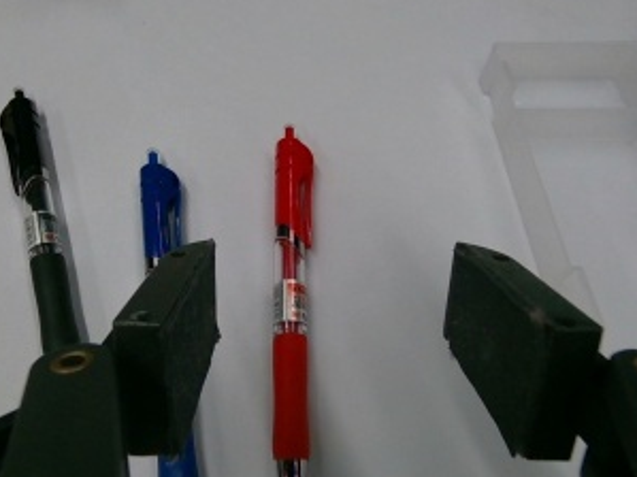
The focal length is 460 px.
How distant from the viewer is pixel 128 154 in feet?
0.657

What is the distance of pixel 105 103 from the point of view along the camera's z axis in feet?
0.702

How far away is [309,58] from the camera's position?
0.778 feet

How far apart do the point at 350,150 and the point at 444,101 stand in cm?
5.7

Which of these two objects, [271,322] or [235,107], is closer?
[271,322]

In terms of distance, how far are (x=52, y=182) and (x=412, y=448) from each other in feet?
0.575

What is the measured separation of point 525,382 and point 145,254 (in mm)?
133

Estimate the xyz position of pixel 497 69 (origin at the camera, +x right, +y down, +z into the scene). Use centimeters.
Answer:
(8.2, -7.8, 21.8)

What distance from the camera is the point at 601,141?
0.721ft

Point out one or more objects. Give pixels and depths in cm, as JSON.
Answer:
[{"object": "red pen", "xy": [292, 305], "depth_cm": 16.0}]

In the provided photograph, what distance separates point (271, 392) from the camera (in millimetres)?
155

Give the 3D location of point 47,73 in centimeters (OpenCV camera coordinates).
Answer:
(-13.5, -8.3, 22.2)

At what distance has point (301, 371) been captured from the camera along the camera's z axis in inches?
5.92

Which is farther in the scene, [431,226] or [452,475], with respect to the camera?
[431,226]

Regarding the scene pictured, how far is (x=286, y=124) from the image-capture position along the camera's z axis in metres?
0.214

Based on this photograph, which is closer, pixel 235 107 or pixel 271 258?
pixel 271 258

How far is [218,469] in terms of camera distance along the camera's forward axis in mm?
142
